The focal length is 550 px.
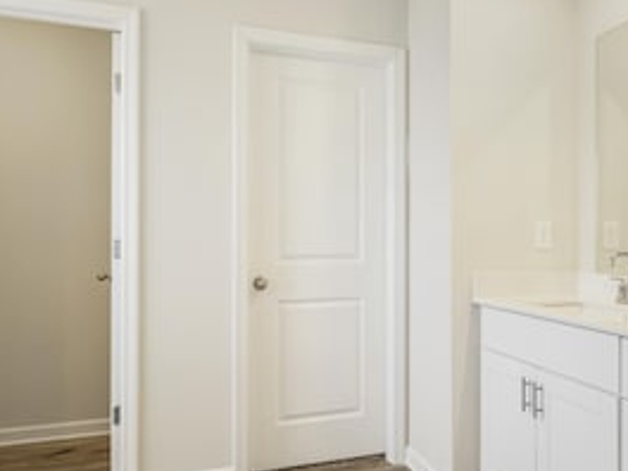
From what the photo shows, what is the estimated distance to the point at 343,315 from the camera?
285 cm

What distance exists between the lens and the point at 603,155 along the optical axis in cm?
227

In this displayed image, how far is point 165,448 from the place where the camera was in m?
2.57

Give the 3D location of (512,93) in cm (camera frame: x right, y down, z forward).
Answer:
(92, -63, 236)

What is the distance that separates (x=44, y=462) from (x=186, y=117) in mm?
1935

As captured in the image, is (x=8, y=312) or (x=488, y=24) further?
(x=8, y=312)

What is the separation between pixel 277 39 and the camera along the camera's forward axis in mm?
2705

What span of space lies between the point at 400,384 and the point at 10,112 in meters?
2.61

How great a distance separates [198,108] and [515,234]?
154cm

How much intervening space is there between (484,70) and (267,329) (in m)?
1.60

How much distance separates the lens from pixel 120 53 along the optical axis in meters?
2.62

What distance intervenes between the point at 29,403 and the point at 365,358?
1936 mm

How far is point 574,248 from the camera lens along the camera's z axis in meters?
2.41

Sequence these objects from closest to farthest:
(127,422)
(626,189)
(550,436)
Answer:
(550,436) < (626,189) < (127,422)

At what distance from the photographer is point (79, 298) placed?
3489 millimetres

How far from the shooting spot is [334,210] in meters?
2.85

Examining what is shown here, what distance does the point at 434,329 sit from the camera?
8.02ft

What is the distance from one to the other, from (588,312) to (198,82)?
1.95 metres

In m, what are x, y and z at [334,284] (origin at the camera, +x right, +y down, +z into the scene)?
(0.15, 0.26, 2.84)

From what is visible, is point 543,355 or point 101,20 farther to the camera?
point 101,20

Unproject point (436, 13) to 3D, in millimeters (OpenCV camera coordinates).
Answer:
(594, -1012, 2475)

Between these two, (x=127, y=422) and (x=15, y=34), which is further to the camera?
(x=15, y=34)

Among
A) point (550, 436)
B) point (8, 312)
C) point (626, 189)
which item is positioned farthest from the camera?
point (8, 312)
